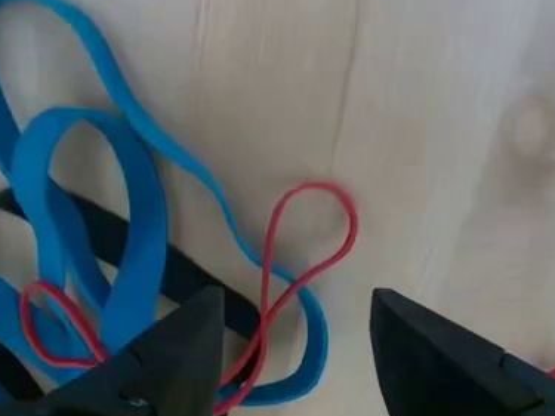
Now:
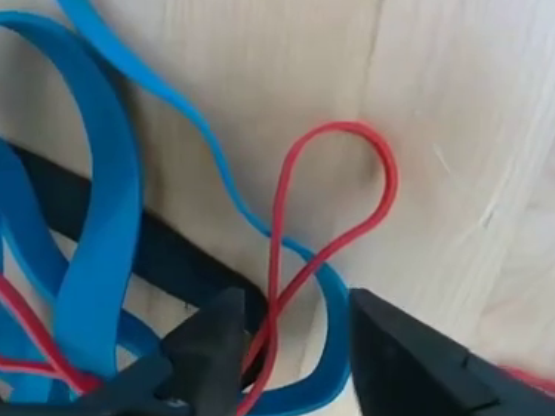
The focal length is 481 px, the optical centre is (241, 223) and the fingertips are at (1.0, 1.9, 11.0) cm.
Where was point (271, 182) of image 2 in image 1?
[263, 226]
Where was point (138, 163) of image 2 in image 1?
[165, 210]
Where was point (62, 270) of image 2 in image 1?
[107, 289]
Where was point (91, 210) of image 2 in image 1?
[128, 244]
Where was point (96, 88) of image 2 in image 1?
[136, 154]
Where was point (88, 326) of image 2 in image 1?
[124, 332]
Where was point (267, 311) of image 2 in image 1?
[260, 323]
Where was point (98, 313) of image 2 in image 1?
[132, 322]
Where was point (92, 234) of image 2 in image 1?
[129, 262]
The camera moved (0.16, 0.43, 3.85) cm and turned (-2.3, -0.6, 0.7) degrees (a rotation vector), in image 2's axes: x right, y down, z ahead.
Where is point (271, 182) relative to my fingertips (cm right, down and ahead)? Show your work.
Same point in image 1: (263, 226)
Lens distortion: small
With the camera's turn undone = (263, 226) rotated by (2.3, 0.6, -0.7) degrees = (268, 206)
Disparity in y = 206 - 182 = 24 px
Pixels from centre = 206 - 223 = -17 px
Depth = (focal length × move down - pixels from centre × move ahead) / disparity = (481 × 0.43 - (-17) × 3.85) / 24 = (206.83 - (-65.45)) / 24 = 272.28 / 24 = 11.3 cm
Right of the camera = (x - centre x) × depth / focal length = (271 - 241) × 11.3 / 481 = 0.7 cm
Down from the camera = (y - centre y) × depth / focal length = (182 - 223) × 11.3 / 481 = -1.0 cm
Offset = (right, down, depth) - fingertips = (0.7, -1.0, 11.3) - (1.0, 1.9, 11.0) = (-0.3, -2.9, 0.3) cm
Would closing now pinch that exact spot? no
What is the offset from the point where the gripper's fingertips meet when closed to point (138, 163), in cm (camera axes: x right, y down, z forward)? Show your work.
Same point in image 1: (165, 210)
Lens distortion: small
With the camera's turn undone = (165, 210) rotated by (2.3, 0.6, -0.7) degrees = (170, 192)
Disparity in x = 170 - 138 = 32 px
Pixels from centre = 170 - 241 = -71 px
Depth = (focal length × move right - pixels from centre × move ahead) / disparity = (481 × 0.16 - (-71) × 3.85) / 32 = (76.96 - (-273.35)) / 32 = 350.31 / 32 = 10.9 cm
Right of the camera = (x - centre x) × depth / focal length = (138 - 241) × 10.9 / 481 = -2.3 cm
Down from the camera = (y - centre y) × depth / focal length = (163 - 223) × 10.9 / 481 = -1.4 cm
Offset = (right, down, depth) - fingertips = (-2.3, -1.4, 10.9) - (1.0, 1.9, 11.0) = (-3.3, -3.3, -0.1) cm
Would closing now pinch that exact spot? no
